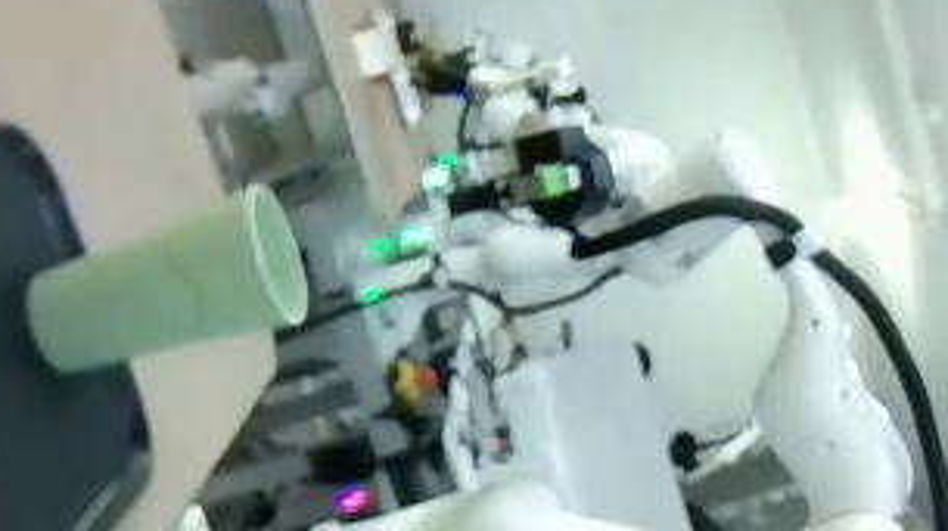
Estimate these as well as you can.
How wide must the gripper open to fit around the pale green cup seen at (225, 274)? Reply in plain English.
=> Side to side, the width of the pale green cup seen at (225, 274) is about 68 millimeters.
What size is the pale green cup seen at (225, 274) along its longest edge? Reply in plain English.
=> The physical length of the pale green cup seen at (225, 274) comes to roughly 178 millimeters.
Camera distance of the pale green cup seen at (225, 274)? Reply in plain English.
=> The distance from the camera to the pale green cup seen at (225, 274) comes out to 650 millimeters.
